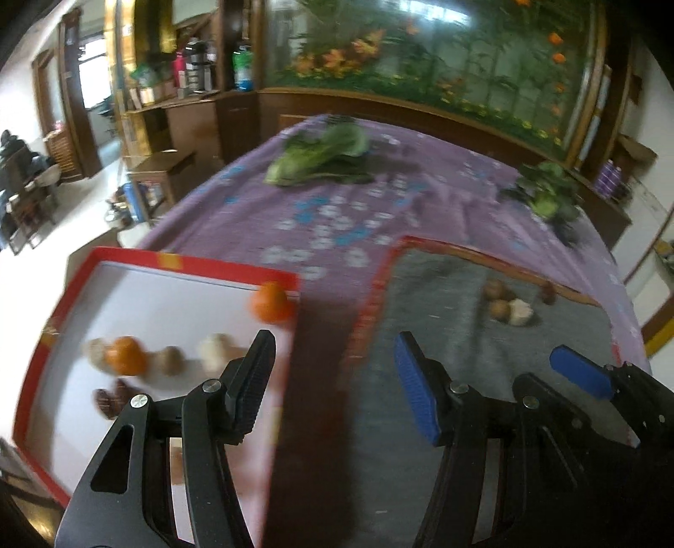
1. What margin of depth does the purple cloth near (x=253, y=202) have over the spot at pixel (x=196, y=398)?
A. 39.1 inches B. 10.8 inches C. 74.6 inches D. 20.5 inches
B. 10.8 inches
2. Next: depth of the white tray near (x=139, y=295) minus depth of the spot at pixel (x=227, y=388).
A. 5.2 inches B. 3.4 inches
A. 5.2 inches
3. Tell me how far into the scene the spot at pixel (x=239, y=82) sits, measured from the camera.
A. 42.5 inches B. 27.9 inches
A. 42.5 inches
